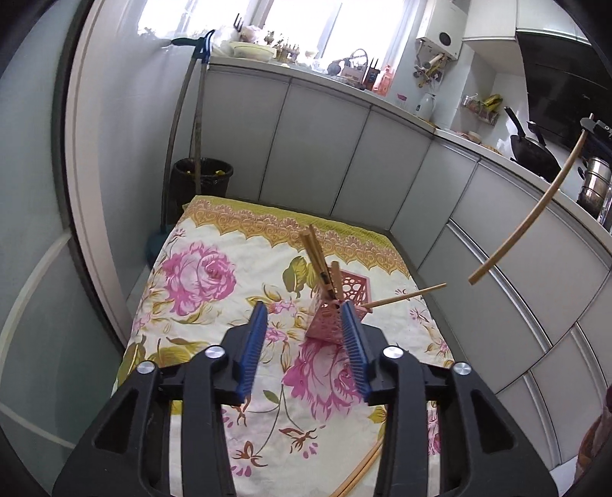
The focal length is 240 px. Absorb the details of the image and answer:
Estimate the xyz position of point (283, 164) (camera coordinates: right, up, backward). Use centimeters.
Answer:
(-11.0, 41.2, -111.1)

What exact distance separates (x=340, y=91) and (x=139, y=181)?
3.001ft

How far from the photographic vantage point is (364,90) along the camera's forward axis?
1.339 meters

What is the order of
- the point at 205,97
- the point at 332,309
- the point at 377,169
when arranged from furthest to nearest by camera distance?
the point at 377,169
the point at 205,97
the point at 332,309

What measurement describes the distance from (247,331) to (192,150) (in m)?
1.163

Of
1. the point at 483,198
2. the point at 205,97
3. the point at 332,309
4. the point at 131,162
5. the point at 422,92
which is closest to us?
the point at 332,309

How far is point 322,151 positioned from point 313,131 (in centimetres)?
10.8

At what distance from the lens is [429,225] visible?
1.072 metres

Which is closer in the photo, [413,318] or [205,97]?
[413,318]

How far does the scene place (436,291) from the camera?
37.64 inches

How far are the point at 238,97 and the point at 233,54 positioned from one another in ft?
1.244

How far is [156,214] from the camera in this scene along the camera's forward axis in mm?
761

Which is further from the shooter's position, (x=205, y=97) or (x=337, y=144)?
(x=337, y=144)

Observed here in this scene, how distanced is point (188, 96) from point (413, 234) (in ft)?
4.210

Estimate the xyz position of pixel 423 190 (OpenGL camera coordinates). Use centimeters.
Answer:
(63.4, 31.4, -114.6)

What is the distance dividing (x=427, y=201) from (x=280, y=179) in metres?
0.772

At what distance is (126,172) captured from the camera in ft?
1.577

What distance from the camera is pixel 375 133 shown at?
3.457 feet

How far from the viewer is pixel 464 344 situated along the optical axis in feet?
2.376

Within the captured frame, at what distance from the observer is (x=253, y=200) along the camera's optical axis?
3.969 feet

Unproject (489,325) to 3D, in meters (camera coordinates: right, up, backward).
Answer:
(0.666, -0.279, -0.633)

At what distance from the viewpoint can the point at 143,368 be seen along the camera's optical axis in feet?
0.200

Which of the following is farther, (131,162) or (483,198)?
(483,198)
